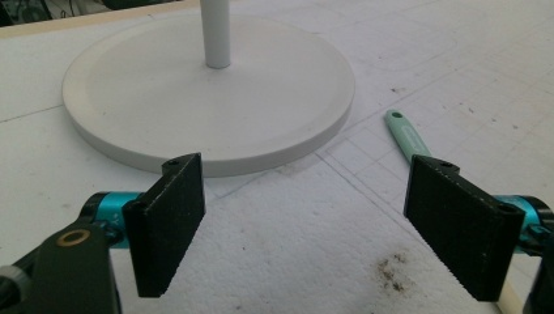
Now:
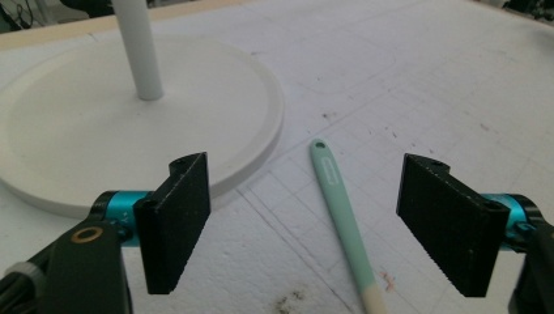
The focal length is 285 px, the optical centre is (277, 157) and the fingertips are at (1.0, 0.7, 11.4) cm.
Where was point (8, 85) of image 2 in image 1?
[81, 54]
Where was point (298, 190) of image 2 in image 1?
[380, 157]
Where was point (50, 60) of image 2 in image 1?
[115, 34]
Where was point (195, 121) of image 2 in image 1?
[265, 88]
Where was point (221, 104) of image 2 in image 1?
[289, 74]
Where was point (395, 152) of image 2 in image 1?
[475, 126]
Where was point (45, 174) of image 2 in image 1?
[125, 129]
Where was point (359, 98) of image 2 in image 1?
[427, 76]
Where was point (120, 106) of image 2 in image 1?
[189, 73]
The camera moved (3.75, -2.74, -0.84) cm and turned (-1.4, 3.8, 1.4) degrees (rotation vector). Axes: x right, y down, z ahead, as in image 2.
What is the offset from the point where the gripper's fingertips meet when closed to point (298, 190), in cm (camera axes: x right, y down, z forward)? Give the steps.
Match in image 1: (380, 157)
Lens distortion: small
Corrected for the turn = (380, 157) rotated by (1.4, -3.8, -1.4) degrees = (359, 148)
Parallax in x = 359 − 298 = 61 px
Pixels from centre = 359 − 277 = 82 px
Depth = (focal length × move right − pixels from centre × move ahead) ÷ parallax = (285 × 3.75 − 82 × (-0.84)) ÷ 61 = (1068.75 − (-68.88)) ÷ 61 = 1137.63 ÷ 61 = 18.6 cm
Right of the camera = (x − centre x) × depth ÷ focal length = (298 − 277) × 18.6 ÷ 285 = 1.4 cm
Down from the camera = (y − centre y) × depth ÷ focal length = (190 − 157) × 18.6 ÷ 285 = 2.2 cm
Offset = (right, down, depth) − fingertips = (1.4, 2.2, 18.6) − (1.0, 0.7, 11.4) = (0.4, 1.5, 7.2) cm
Between the fingers? no
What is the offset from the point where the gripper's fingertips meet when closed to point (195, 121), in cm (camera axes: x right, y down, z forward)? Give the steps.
Match in image 1: (265, 88)
Lens distortion: small
Corrected for the turn = (265, 88) rotated by (1.4, -3.8, -1.4) degrees = (244, 81)
Parallax in x = 244 − 195 = 49 px
Pixels from centre = 244 − 277 = -33 px
Depth = (focal length × move right − pixels from centre × move ahead) ÷ parallax = (285 × 3.75 − (-33) × (-0.84)) ÷ 49 = (1068.75 − 27.72) ÷ 49 = 1041.03 ÷ 49 = 21.2 cm
Right of the camera = (x − centre x) × depth ÷ focal length = (195 − 277) × 21.2 ÷ 285 = -6.1 cm
Down from the camera = (y − centre y) × depth ÷ focal length = (121 − 157) × 21.2 ÷ 285 = -2.7 cm
Offset = (right, down, depth) − fingertips = (-6.1, -2.7, 21.2) − (1.0, 0.7, 11.4) = (-7.1, -3.4, 9.8) cm
Between the fingers? no
